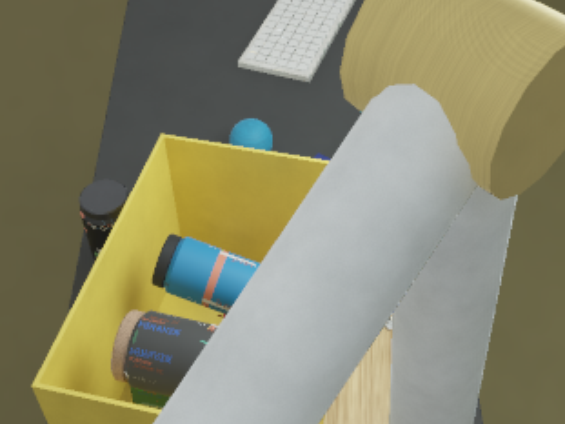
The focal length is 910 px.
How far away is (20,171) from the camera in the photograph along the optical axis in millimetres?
2332

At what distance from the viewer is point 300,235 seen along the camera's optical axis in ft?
1.551

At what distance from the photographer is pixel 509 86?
443 millimetres

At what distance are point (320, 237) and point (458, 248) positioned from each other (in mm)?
133

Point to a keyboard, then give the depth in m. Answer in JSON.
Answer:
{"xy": [306, 17], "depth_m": 1.651}

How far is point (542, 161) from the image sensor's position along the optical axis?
1.658 feet

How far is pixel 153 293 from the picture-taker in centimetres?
119.0

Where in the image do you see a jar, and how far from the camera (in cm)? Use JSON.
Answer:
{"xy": [202, 273], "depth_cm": 102.3}

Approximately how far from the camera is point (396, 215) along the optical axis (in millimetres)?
462

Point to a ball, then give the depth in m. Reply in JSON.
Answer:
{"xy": [251, 135], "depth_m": 1.372}

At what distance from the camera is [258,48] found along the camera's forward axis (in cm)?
159.3

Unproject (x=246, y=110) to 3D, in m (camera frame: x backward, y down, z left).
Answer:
(-1.507, -0.165, 0.059)

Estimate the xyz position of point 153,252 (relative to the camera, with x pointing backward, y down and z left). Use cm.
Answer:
(-116.4, 5.1, 16.5)

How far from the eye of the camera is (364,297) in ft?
1.515
